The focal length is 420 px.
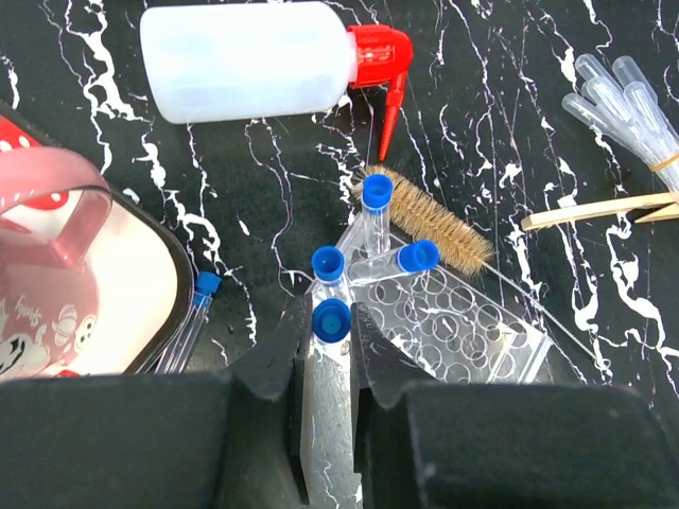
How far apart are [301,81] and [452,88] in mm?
117

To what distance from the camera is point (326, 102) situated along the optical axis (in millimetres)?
245

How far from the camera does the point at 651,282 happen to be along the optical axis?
0.287 m

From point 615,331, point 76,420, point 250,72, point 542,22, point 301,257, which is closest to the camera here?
point 76,420

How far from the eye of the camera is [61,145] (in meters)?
0.234

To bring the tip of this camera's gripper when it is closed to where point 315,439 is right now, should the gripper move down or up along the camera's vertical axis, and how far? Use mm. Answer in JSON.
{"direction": "down", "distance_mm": 86}

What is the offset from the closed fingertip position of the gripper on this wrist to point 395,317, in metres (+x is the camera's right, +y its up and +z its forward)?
(0.035, -0.017, 0.106)

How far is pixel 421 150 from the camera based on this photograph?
277mm

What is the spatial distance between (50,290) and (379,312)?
0.169 meters

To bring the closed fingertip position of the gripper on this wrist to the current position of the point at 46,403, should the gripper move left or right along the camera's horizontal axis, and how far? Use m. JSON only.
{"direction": "left", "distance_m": 0.022}

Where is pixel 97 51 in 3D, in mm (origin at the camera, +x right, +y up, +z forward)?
(-152, 129, 255)

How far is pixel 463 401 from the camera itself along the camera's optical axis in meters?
0.038

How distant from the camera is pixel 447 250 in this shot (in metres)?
0.252

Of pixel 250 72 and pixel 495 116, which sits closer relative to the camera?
pixel 250 72

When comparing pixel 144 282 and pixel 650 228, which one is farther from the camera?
pixel 650 228

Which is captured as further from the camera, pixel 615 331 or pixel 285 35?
pixel 615 331

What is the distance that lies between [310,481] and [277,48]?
240 mm

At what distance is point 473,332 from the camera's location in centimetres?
26.0

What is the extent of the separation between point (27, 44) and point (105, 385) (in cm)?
30.9

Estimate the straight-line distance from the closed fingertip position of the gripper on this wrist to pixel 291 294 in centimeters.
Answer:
10.5

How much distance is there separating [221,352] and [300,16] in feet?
0.631

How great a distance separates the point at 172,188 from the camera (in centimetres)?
24.9

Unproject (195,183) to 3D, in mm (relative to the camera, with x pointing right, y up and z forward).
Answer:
(-89, 45, 252)

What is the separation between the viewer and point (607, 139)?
0.983 ft

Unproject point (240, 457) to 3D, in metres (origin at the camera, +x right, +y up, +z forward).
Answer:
(-0.013, -0.026, 0.053)

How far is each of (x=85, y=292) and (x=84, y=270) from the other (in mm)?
12

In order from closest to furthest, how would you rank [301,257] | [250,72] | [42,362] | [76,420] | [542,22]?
[76,420]
[42,362]
[250,72]
[301,257]
[542,22]
